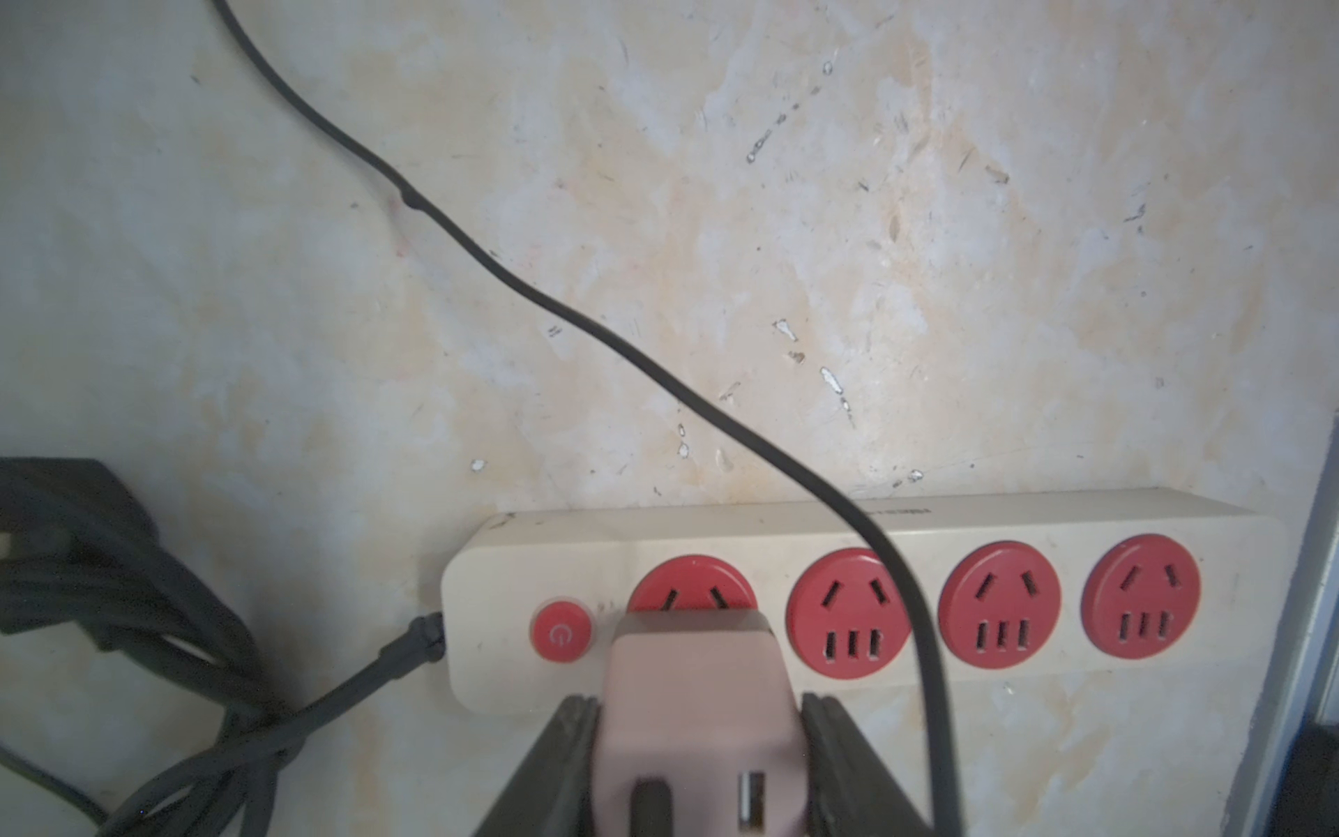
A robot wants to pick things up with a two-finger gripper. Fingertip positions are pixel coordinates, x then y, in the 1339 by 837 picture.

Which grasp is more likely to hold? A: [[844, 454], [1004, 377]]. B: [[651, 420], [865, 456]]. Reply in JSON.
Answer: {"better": "B", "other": "misses"}

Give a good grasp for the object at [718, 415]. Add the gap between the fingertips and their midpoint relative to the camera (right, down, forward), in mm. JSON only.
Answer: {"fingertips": [[713, 482], [771, 386]], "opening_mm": 27, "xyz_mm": [15, -1, 120]}

